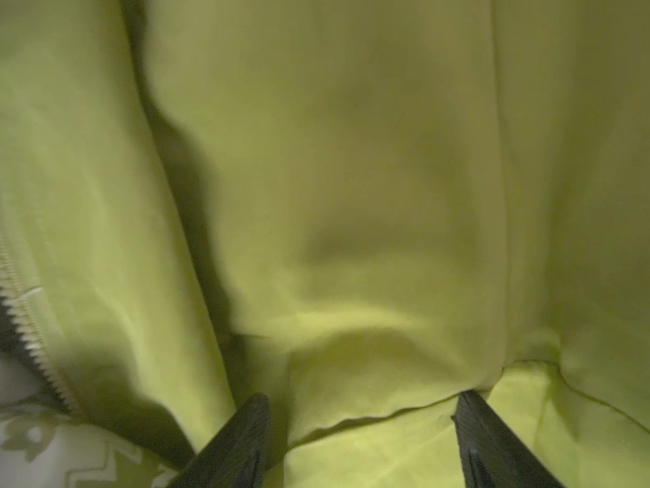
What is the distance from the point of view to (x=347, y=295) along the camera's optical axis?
0.355 ft

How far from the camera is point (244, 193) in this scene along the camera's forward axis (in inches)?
4.10

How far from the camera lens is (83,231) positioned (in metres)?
0.101

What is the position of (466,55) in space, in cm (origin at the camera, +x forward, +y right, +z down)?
(8.4, 4.5, -5.6)

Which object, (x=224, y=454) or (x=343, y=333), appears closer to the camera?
(x=224, y=454)

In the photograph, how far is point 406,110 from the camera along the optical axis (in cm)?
9.2

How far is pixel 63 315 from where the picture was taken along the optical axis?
0.371ft

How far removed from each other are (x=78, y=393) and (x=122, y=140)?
0.104 metres

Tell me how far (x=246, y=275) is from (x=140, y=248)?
3.6 cm

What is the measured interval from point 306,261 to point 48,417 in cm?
11.2

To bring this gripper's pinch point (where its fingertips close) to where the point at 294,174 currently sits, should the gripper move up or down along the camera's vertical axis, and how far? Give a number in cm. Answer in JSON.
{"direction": "up", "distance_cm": 7.7}

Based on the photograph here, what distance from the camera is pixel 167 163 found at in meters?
0.101

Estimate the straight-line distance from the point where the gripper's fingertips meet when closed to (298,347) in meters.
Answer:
0.035

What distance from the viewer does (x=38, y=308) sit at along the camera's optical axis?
109mm

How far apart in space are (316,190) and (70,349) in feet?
0.383

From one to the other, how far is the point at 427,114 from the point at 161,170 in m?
0.092

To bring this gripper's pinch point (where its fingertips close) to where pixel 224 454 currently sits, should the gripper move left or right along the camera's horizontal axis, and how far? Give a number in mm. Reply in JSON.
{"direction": "left", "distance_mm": 34}

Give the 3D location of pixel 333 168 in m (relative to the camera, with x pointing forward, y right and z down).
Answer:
(0.099, 0.004, -0.025)

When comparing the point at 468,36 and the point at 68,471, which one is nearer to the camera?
the point at 468,36

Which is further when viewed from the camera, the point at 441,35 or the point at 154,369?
the point at 154,369

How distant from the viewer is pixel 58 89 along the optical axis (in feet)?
0.280

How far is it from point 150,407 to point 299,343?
71 mm

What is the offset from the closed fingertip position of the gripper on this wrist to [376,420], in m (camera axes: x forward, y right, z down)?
(0.019, 0.015, 0.016)

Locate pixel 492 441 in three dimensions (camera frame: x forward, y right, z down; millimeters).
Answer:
(70, 46, 51)

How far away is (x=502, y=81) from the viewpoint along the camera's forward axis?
0.087m
